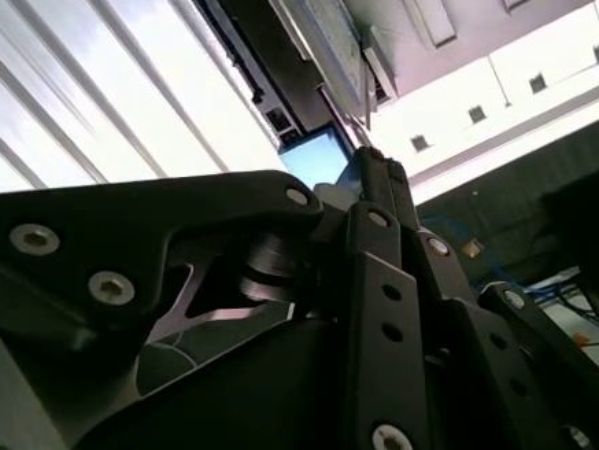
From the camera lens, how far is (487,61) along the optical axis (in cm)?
31.4

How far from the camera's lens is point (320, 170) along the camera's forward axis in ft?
0.605

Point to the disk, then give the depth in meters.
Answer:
[296, 15], 0.170 meters

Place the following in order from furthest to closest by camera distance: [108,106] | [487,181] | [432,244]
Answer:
[487,181] > [108,106] > [432,244]

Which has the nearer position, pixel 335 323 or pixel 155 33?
pixel 335 323

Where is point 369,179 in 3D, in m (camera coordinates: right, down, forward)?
(0.018, -0.012, 0.140)

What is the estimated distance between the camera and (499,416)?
73 mm

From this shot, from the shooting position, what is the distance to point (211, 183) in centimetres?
10.4

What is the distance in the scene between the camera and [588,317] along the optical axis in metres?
1.280

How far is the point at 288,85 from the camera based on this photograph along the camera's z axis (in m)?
0.172

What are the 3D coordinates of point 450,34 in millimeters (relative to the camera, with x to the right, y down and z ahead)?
(83, -104, 291)

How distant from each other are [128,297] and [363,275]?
0.127 feet

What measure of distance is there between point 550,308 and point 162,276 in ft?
4.584

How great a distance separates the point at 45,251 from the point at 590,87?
333 millimetres

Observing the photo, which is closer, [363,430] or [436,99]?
[363,430]

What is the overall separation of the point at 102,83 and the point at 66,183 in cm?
8.2

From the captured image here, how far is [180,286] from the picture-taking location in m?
0.101

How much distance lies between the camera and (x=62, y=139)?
36.3 centimetres
